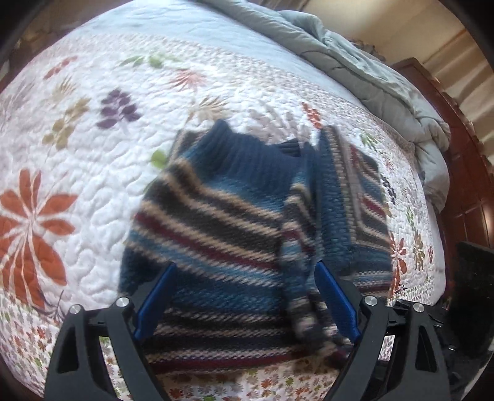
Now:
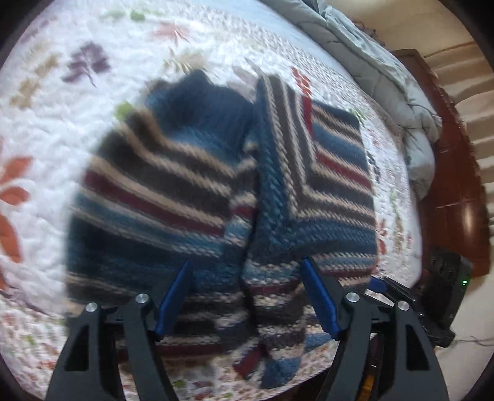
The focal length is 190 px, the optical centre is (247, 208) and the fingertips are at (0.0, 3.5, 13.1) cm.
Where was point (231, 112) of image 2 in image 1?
[255, 158]
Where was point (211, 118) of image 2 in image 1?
[240, 165]
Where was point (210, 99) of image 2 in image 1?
[237, 148]
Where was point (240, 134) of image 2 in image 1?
[266, 178]
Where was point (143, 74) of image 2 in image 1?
[170, 122]
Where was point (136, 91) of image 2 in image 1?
[166, 138]
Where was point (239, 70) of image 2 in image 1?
[255, 113]
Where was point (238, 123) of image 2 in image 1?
[262, 167]
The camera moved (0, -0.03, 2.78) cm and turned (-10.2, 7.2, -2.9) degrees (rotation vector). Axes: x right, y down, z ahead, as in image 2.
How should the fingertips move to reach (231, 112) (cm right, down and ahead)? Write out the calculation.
Match in image 1: (255, 158)
Lens distortion: small
Without the rotation = (255, 158) rotated by (10.2, -7.2, 2.9) degrees = (234, 119)
Parallax in y = 119 - 112 = 7 px, too small to triangulate
Estimated depth ≈ 16.2 cm
Right of the camera ≈ -1.4 cm
Down from the camera ≈ -9.1 cm
From the fingertips = (right, down, depth) - fingertips = (-1.4, -9.1, 16.2) - (0.0, 3.5, 13.1) = (-1.4, -12.6, 3.1) cm
Between the fingers? no
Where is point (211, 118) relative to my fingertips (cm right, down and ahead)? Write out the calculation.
Match in image 1: (240, 165)
Lens distortion: small
Without the rotation = (240, 165) rotated by (10.2, -7.2, 2.9) degrees = (218, 126)
Parallax in y = 126 - 118 = 8 px, too small to triangulate
Estimated depth ≈ 15.0 cm
Right of the camera ≈ -3.1 cm
Down from the camera ≈ -7.9 cm
From the fingertips = (right, down, depth) - fingertips = (-3.1, -7.9, 15.0) - (0.0, 3.5, 13.1) = (-3.1, -11.4, 1.9) cm
Between the fingers? no
